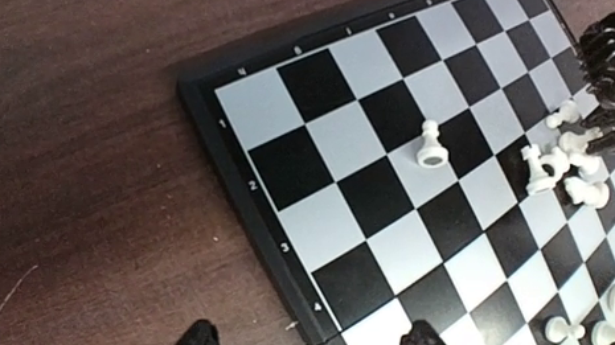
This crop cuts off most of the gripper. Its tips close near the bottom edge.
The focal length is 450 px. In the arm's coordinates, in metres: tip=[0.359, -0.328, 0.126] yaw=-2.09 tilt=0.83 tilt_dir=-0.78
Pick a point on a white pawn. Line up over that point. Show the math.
White pawn: pixel (431, 155)
Going straight down, the gripper lands at: (243, 308)
Gap right in the picture: about 0.085 m
Gap up in the picture: about 0.074 m
Picture right, in the arm's axes = (cos(yaw), sin(yaw)) = (cos(-2.09), sin(-2.09)) = (-0.496, -0.868)
Picture up, in the arm's axes = (-sin(yaw), cos(yaw)) = (0.868, -0.496)
Move = gap right * picture right + gap up * picture up = 0.085 * (-0.496, -0.868) + 0.074 * (0.868, -0.496) = (0.022, -0.110) m
Goal = tip + move = (0.359, -0.328) + (0.022, -0.110) = (0.381, -0.438) m
Length of the move = sqrt(0.022^2 + (-0.110)^2) = 0.112 m
Lined up to begin with (within 0.02 m)? 0.112 >= 0.02, so no
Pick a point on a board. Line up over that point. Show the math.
Board: pixel (372, 243)
Going straight down, the gripper lands at: (243, 308)
Gap right in the picture: about 0.058 m
Gap up in the picture: about 0.032 m
Picture right, in the arm's axes = (cos(yaw), sin(yaw)) = (cos(-2.09), sin(-2.09)) = (-0.496, -0.868)
Picture up, in the arm's axes = (-sin(yaw), cos(yaw)) = (0.868, -0.496)
Move = gap right * picture right + gap up * picture up = 0.058 * (-0.496, -0.868) + 0.032 * (0.868, -0.496) = (-0.001, -0.066) m
Goal = tip + move = (0.359, -0.328) + (-0.001, -0.066) = (0.358, -0.394) m
Length of the move = sqrt((-0.001)^2 + (-0.066)^2) = 0.066 m
Lined up to begin with (within 0.02 m)? 0.066 >= 0.02, so no
